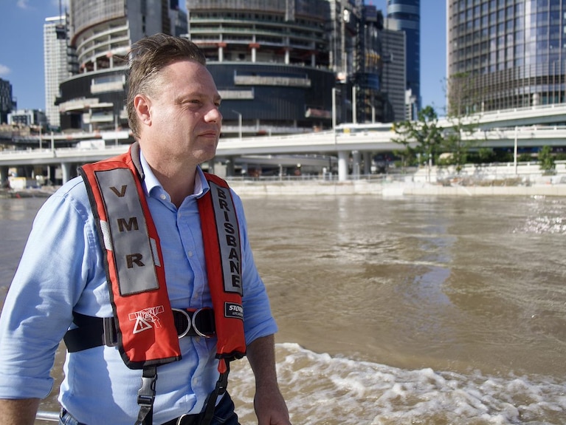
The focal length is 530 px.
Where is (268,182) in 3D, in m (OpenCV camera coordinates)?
(-1.49, -3.15, 56.79)

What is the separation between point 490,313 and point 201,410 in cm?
617

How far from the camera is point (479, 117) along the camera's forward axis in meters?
65.5

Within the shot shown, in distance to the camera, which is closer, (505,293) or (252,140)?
(505,293)

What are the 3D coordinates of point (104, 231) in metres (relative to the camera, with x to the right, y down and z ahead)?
(-0.61, 0.07, 1.83)

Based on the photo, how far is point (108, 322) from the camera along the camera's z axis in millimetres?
1837

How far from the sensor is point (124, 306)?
1.81m

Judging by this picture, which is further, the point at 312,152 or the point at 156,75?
the point at 312,152

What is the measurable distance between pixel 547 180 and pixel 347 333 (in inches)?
1626

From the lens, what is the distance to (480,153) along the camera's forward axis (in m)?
57.8

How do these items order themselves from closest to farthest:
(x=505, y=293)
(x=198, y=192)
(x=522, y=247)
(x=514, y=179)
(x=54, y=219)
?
(x=54, y=219), (x=198, y=192), (x=505, y=293), (x=522, y=247), (x=514, y=179)

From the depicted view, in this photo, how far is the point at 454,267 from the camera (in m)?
11.2

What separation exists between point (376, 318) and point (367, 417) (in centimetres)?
319

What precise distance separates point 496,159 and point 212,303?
6867cm

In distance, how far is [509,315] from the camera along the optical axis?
7.14 metres

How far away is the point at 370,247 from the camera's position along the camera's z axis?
49.6ft

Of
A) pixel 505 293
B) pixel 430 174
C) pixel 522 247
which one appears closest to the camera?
pixel 505 293

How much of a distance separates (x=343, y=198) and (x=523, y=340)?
40.2 m

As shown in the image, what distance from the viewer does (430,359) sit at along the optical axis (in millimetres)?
5474

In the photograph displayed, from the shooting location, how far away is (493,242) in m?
15.5

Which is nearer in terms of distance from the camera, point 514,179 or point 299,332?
point 299,332

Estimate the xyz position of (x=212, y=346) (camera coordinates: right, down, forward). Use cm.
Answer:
(-28, 52, 208)

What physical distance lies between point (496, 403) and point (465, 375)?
700 mm
